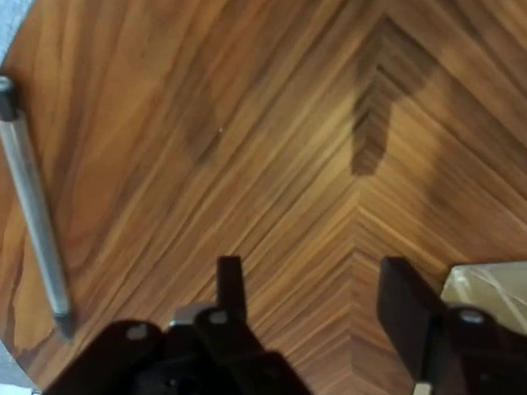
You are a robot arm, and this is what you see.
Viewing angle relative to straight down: 44°
